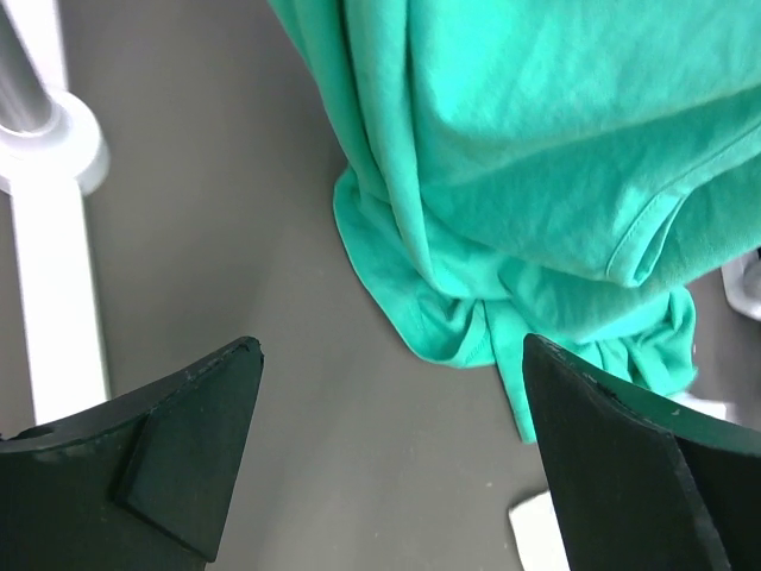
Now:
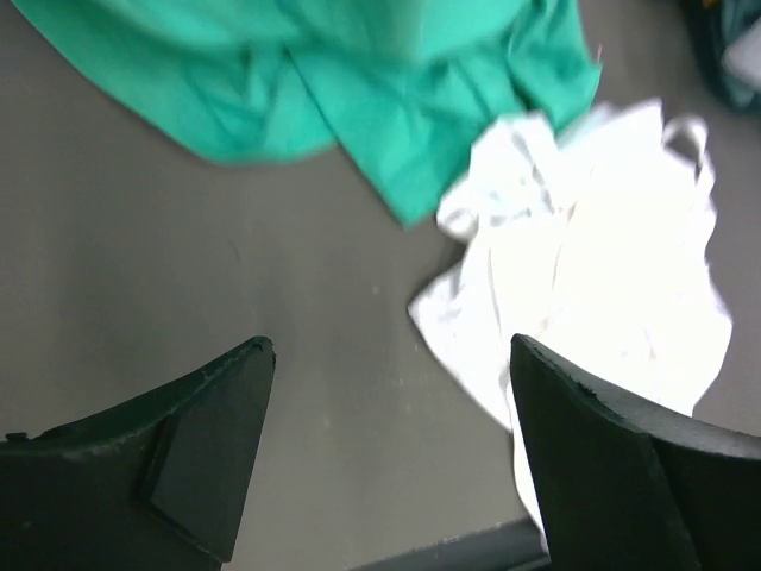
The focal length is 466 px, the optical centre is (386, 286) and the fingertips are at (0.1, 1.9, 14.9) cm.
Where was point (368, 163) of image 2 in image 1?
[511, 388]
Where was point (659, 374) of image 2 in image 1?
out of view
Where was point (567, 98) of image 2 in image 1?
[669, 384]
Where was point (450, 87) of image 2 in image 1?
[588, 355]
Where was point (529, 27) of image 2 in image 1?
[657, 335]
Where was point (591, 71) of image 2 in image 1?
[692, 370]
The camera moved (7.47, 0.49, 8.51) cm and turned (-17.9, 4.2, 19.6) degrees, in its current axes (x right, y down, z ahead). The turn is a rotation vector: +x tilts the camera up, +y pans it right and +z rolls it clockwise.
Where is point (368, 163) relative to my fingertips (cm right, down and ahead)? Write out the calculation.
In image 1: (511, 388)
Lens distortion: small
Without the rotation = (511, 388) rotated by (17.9, -4.2, -19.6) degrees = (477, 202)
Shift in x = 477 - 368 = 109 px
Pixels from centre = 477 - 386 = 91 px
Depth = (focal length * move right - pixels from centre * move ahead) / shift = (466 * 7.47 - 91 * 8.51) / 109 = (3481.02 - 774.41) / 109 = 2706.61 / 109 = 24.8 cm
Right of the camera = (x - centre x) * depth / focal length = (368 - 386) * 24.8 / 466 = -1.0 cm
Down from the camera = (y - centre y) * depth / focal length = (163 - 286) * 24.8 / 466 = -6.5 cm
Offset = (right, down, depth) - fingertips = (-1.0, -6.5, 24.8) - (0.1, 1.9, 14.9) = (-1.1, -8.4, 9.9) cm
Would the fingertips close on that exact spot? no
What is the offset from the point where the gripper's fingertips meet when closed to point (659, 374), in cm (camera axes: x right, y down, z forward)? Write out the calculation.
In image 1: out of view, so can't triangulate
Depth ~ 31.3 cm
Right of the camera ~ 18.5 cm
Down from the camera ~ 6.0 cm
Offset = (right, down, depth) - fingertips = (18.5, 6.0, 31.3) - (0.1, 1.9, 14.9) = (18.4, 4.1, 16.4) cm
Would the fingertips close on that exact spot? no
